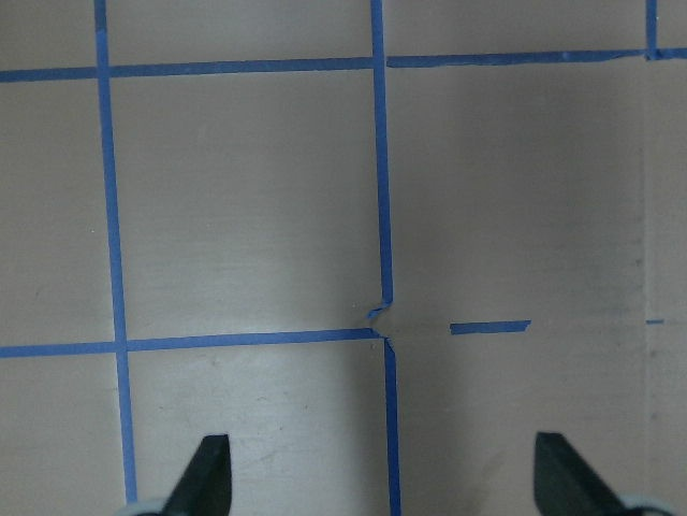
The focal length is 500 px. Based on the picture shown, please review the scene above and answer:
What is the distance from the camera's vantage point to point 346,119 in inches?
17.53

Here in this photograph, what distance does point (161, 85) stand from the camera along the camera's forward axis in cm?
43.9

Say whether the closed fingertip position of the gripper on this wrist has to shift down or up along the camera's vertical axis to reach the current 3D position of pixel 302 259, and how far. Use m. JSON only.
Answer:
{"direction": "up", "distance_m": 0.056}

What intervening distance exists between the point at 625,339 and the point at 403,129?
0.28 metres

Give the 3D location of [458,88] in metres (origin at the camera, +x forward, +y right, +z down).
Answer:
(0.447, 0.100, -0.152)

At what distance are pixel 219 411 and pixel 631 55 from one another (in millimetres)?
496

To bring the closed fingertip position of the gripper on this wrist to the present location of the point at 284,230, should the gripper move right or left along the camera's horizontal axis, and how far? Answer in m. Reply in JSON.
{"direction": "left", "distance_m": 0.069}

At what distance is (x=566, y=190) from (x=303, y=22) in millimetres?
281

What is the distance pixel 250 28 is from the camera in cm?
43.8

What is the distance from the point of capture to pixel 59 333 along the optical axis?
447 millimetres

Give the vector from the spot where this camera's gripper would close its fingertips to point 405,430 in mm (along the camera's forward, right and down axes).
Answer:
(301, 41, 102)

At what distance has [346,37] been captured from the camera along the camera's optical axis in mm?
441

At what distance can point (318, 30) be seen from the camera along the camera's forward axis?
1.444ft

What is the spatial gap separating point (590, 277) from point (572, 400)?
0.379 feet

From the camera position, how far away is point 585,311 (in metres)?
0.46

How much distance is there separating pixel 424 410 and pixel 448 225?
17.2 cm

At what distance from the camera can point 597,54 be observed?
1.469 feet

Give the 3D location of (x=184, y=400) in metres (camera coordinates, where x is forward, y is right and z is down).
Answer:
(0.454, -0.150, 0.131)

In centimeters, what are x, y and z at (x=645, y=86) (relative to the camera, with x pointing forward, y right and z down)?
(45.0, 27.1, -15.6)

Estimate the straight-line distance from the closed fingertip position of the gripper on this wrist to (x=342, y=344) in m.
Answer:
0.30

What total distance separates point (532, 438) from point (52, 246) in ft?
1.55

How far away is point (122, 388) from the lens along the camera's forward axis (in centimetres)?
45.2
